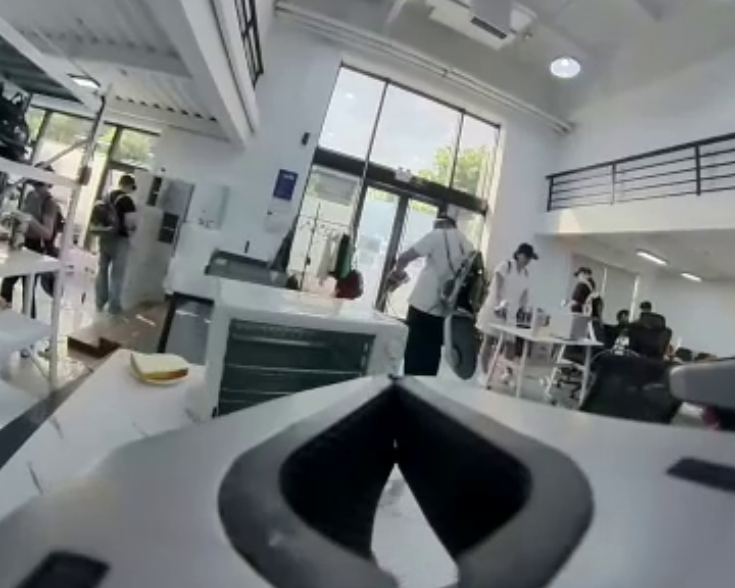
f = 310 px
the oven depth - 0.7 m
